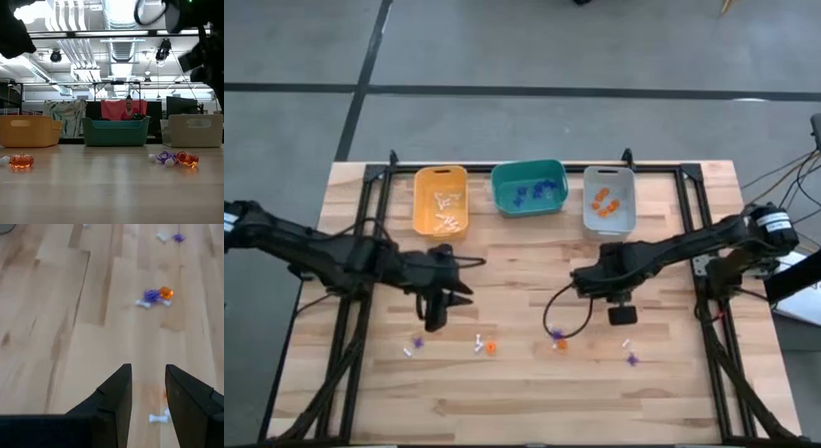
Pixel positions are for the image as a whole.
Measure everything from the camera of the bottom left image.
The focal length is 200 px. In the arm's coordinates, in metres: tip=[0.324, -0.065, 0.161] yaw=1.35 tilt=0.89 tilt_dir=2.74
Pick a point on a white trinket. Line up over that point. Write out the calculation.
White trinket: at (158, 417)
Going straight down, the gripper lands at: (111, 418)
Gap right in the picture ≈ 0.062 m
Gap up in the picture ≈ 0.003 m
Picture right, in the arm's axes = (cos(yaw), sin(yaw)) = (cos(1.35), sin(1.35)) = (0.219, 0.976)
Picture up, in the arm's axes = (-sin(yaw), cos(yaw)) = (-0.976, 0.219)
Move = gap right × picture right + gap up × picture up = 0.062 × (0.219, 0.976) + 0.003 × (-0.976, 0.219) = (0.011, 0.061) m
New position = tip + move = (0.324, -0.065) + (0.011, 0.061) = (0.335, -0.004) m
Distance to move = √(0.011² + 0.061²) = 0.062 m
Lined up before the move (within 0.02 m)? 0.062 ≥ 0.02, so no
